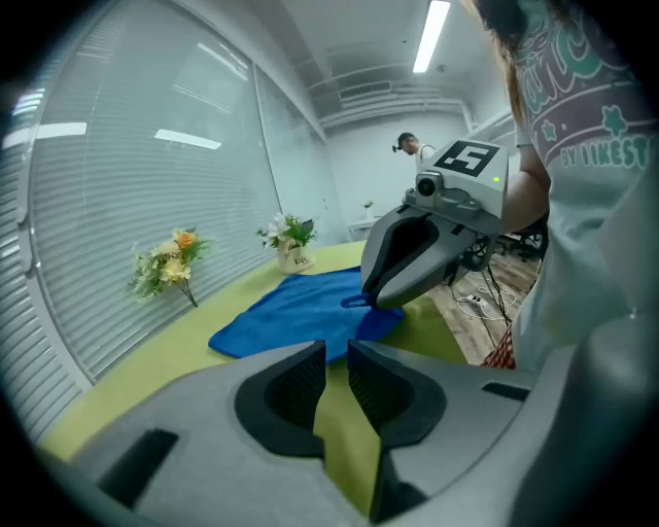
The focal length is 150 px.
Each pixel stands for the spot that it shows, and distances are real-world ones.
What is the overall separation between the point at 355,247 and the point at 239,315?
49.5 centimetres

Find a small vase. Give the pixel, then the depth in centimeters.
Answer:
[290, 242], 46.1 centimeters

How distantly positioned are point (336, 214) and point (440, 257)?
8.215 feet

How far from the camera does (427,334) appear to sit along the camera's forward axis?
0.158m

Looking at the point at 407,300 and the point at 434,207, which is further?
the point at 434,207

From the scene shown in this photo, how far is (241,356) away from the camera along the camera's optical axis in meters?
0.168

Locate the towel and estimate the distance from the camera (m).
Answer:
(288, 315), 0.249 m

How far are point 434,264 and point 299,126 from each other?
2143mm

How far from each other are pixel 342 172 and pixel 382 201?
944 mm

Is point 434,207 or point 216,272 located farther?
point 216,272

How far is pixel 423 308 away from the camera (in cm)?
20.2

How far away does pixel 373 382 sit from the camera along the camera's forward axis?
0.240 ft

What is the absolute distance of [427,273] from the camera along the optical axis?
103mm

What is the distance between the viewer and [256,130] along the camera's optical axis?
2.411 ft

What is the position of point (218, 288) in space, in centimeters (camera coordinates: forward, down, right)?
(48.2, 9.0, -41.7)

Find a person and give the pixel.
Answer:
[409, 143]

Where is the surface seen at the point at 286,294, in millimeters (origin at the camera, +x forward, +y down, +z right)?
(331, 69, -105)

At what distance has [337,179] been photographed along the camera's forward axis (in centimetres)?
276.7

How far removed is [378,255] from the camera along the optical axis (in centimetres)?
13.2

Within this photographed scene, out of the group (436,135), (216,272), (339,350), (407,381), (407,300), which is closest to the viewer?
(407,381)
